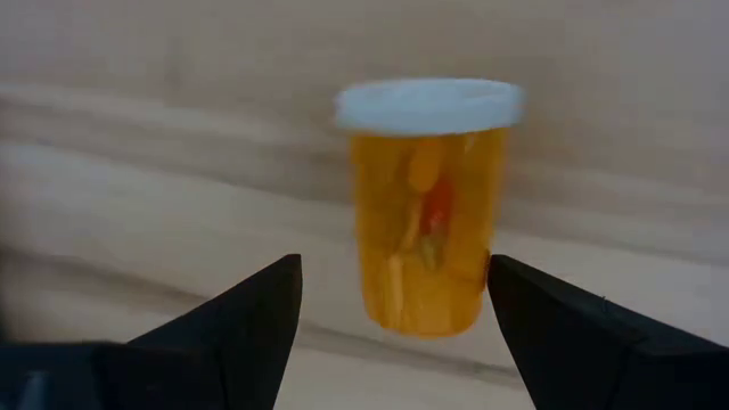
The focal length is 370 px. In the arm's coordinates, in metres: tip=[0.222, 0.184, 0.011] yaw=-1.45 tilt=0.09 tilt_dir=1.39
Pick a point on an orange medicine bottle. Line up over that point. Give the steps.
Orange medicine bottle: at (427, 216)
Where the gripper would land: (401, 266)
Offset right in the image ≈ 0.007 m
Offset up in the image ≈ 0.015 m
Image right, in the arm's axes = (cos(yaw), sin(yaw)) = (cos(-1.45), sin(-1.45)) = (0.121, -0.993)
Image up, in the arm's axes = (-sin(yaw), cos(yaw)) = (0.993, 0.121)
Move = offset right * image right + offset up * image up = 0.007 * (0.121, -0.993) + 0.015 * (0.993, 0.121) = (0.016, -0.005) m
Target = tip + move = (0.222, 0.184) + (0.016, -0.005) = (0.238, 0.179) m
Distance to move = sqrt(0.016^2 + (-0.005)^2) = 0.017 m
Lined up already (within 0.02 m)? 0.017 < 0.02, so yes
